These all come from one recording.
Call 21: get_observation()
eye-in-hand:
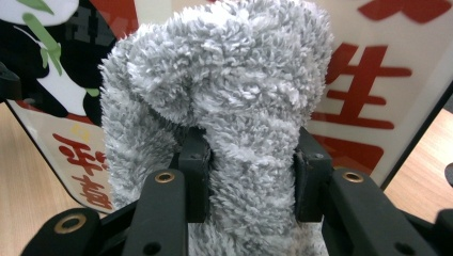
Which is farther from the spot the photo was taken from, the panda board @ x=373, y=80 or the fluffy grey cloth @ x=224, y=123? the panda board
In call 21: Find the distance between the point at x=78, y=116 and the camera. 18.5 cm
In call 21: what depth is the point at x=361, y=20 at 9.4 cm
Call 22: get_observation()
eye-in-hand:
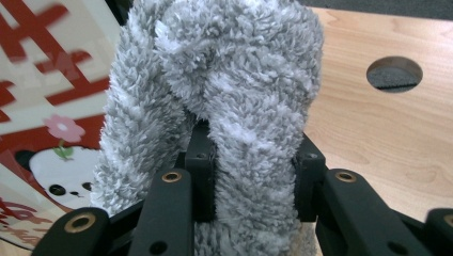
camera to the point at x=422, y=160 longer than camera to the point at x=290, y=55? yes
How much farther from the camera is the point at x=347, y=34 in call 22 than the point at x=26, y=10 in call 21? 15.3 cm
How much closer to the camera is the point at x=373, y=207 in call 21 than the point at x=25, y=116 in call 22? 7.0 cm
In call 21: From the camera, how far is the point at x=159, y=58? 8.1 cm
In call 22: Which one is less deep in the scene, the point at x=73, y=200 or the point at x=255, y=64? the point at x=255, y=64
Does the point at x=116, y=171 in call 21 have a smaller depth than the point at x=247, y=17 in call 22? no
